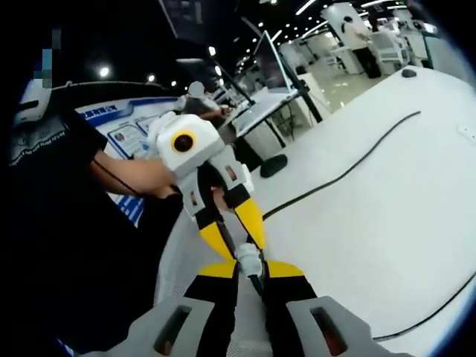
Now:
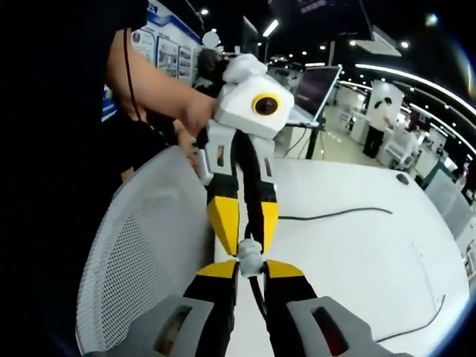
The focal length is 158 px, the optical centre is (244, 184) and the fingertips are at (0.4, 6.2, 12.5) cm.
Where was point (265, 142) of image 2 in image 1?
[221, 154]
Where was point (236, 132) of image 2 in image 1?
[197, 169]
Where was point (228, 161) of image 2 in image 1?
[199, 198]
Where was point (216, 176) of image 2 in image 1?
[197, 215]
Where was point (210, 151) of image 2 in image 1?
[186, 201]
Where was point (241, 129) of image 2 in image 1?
[197, 165]
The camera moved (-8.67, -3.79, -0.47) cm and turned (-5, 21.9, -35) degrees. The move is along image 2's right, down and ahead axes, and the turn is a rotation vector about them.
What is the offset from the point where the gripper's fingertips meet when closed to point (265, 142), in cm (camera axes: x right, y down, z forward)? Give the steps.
Match in image 1: (221, 154)
Lens distortion: small
With the camera's turn undone = (221, 154) rotated by (5, -21.9, 35) degrees = (186, 107)
Parallax in x = 186 - 265 = -79 px
Pixels from centre = 186 - 244 = -58 px
Depth = (focal length × move right - pixels from centre × move ahead) / parallax = (158 × (-8.67) - (-58) × (-0.47)) / (-79) = (-1369.86 - 27.26) / (-79) = -1397.12 / (-79) = 17.7 cm
Right of the camera ≈ 2.4 cm
Down from the camera ≈ -4.9 cm
From the fingertips = (right, down, depth) - fingertips = (2.4, -4.9, 17.7) - (0.4, 6.2, 12.5) = (2.0, -11.1, 5.2) cm
If I closed now, would that point be between the fingertips? no
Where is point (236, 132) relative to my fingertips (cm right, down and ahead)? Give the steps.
Match in image 1: (197, 169)
Lens distortion: small
With the camera's turn undone = (197, 169) rotated by (5, -21.9, 35) degrees = (149, 101)
Parallax in x = 149 - 236 = -87 px
Pixels from centre = 149 - 244 = -95 px
Depth = (focal length × move right - pixels from centre × move ahead) / parallax = (158 × (-8.67) - (-95) × (-0.47)) / (-87) = (-1369.86 - 44.65) / (-87) = -1414.51 / (-87) = 16.3 cm
Right of the camera ≈ -0.9 cm
Down from the camera ≈ -5.7 cm
From the fingertips = (right, down, depth) - fingertips = (-0.9, -5.7, 16.3) - (0.4, 6.2, 12.5) = (-1.3, -11.9, 3.8) cm
If I closed now, would that point be between the fingertips? no
